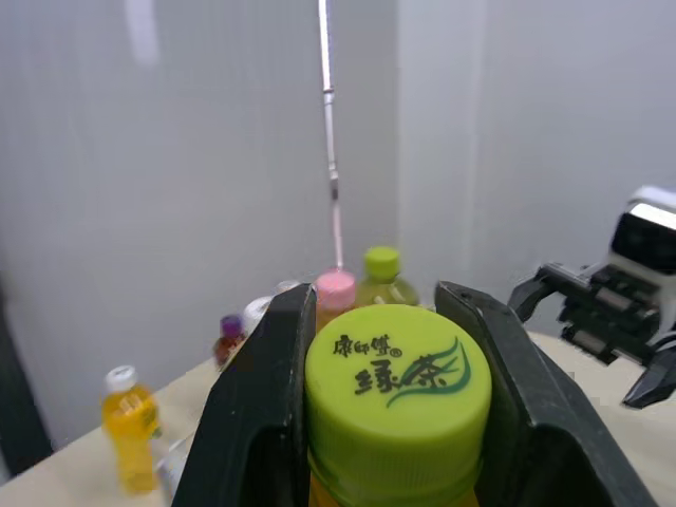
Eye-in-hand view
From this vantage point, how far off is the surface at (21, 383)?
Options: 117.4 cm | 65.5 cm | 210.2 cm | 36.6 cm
65.5 cm
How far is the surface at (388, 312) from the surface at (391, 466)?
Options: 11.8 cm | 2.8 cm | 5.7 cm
2.8 cm
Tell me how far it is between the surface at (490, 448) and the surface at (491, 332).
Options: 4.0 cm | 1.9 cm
1.9 cm
